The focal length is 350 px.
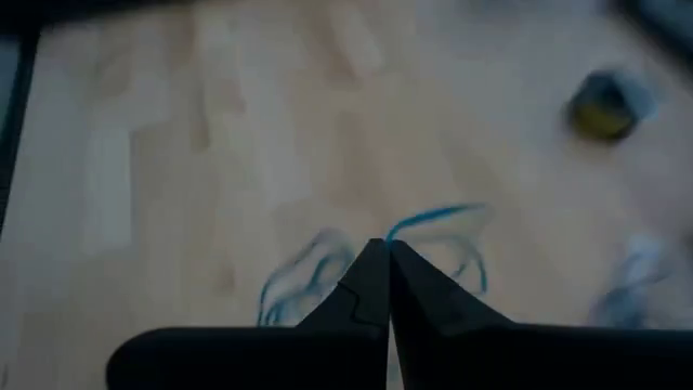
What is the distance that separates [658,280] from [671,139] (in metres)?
0.160

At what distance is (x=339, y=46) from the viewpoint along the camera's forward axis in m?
0.431

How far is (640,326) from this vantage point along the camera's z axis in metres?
0.260

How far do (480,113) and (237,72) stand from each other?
281 millimetres

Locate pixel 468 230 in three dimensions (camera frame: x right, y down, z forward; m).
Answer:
(0.103, 0.029, 0.306)

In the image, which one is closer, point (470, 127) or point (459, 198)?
point (459, 198)

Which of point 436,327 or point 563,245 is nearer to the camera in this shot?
point 436,327

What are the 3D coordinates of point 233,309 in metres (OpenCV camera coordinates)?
(-0.093, 0.090, 0.280)

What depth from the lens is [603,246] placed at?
0.964 ft

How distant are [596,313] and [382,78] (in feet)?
0.990

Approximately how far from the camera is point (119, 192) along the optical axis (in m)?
0.339

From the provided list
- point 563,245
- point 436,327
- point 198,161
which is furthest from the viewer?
point 198,161

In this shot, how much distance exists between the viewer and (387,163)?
34.4cm

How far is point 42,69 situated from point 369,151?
42.4 centimetres

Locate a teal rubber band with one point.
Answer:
(440,212)

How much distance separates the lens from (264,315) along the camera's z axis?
0.909ft

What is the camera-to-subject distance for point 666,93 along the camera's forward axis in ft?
1.229

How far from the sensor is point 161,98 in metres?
0.400
